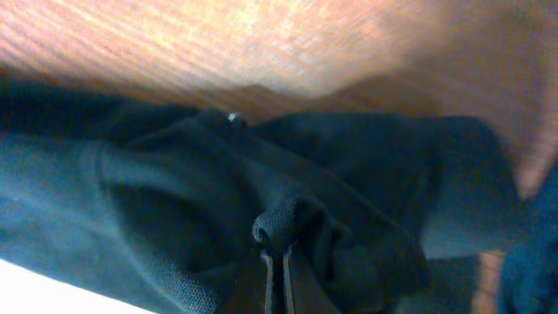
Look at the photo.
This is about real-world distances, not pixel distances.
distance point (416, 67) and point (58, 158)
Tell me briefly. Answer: Around 26.1 centimetres, point to point.
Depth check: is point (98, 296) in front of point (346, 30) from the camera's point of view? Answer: No.
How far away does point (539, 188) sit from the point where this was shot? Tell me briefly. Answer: Estimated at 15.6 centimetres.
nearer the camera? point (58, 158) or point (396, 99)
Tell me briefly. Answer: The nearer one is point (396, 99).
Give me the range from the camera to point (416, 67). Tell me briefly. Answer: Close to 16.1 centimetres.
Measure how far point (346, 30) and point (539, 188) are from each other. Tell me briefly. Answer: Around 14.0 centimetres, point to point.
